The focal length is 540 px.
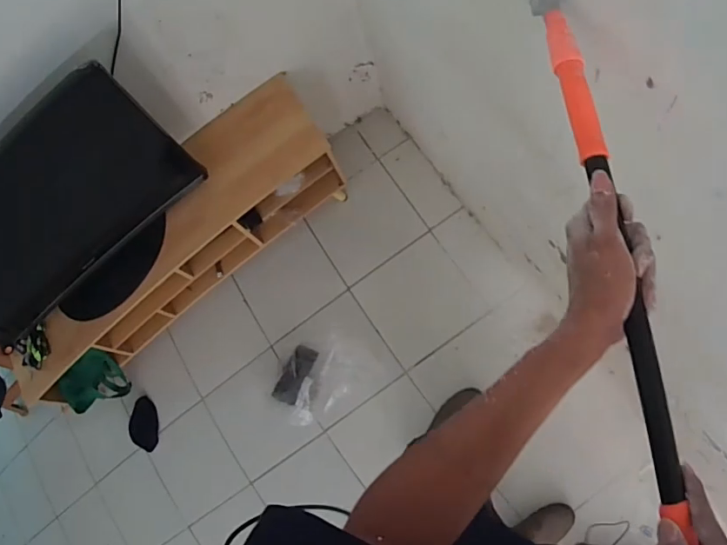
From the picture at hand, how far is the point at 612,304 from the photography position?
368mm

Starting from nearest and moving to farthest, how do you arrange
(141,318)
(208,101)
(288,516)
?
1. (288,516)
2. (208,101)
3. (141,318)

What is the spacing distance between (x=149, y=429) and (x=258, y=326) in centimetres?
54.1

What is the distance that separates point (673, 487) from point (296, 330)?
1340 millimetres

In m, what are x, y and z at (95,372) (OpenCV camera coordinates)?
(-0.876, 0.315, 1.531)

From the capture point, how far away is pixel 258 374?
157.9cm

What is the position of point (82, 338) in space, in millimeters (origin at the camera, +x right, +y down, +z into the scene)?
(-844, 196, 1406)

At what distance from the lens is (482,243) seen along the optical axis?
1.535 metres

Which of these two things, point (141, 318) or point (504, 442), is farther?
point (141, 318)

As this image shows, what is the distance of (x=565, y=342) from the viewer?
0.380m

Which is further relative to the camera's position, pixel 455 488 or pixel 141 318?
pixel 141 318

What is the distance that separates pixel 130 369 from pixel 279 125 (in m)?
1.020

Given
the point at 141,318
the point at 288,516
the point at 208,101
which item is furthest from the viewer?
the point at 141,318

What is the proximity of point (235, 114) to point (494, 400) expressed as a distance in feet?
3.889

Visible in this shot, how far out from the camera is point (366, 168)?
65.97 inches

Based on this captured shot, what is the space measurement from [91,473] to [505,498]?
1.428m

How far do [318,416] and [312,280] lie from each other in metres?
0.404

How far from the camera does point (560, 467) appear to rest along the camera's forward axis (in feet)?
4.397

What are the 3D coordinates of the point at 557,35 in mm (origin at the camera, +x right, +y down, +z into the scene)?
(176, -230, 454)

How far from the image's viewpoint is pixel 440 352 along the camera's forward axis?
1488mm

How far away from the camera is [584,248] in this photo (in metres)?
0.384

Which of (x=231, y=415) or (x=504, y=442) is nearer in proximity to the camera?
(x=504, y=442)

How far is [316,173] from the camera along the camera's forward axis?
1453 millimetres
